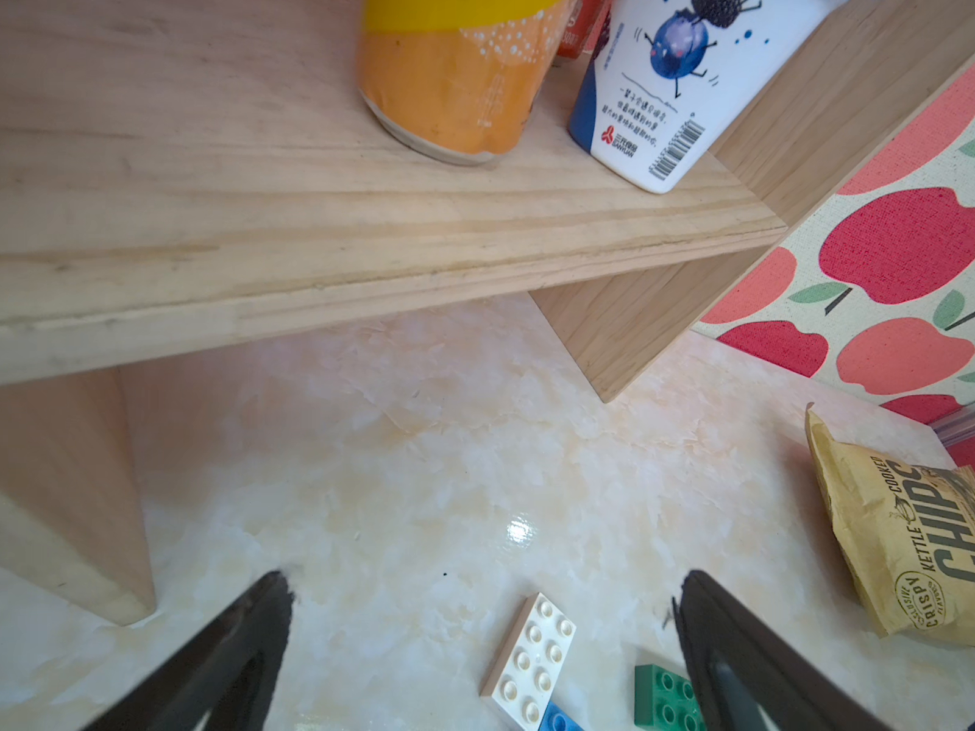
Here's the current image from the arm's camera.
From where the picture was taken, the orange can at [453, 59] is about 120 millimeters away.
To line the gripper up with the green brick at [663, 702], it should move 113 millimeters right and 216 millimeters down.
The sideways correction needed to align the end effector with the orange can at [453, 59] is 10 millimeters left.
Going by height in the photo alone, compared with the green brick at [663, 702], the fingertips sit higher.
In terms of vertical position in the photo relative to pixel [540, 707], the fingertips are further up.
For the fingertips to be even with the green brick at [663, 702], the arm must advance 79 millimeters.
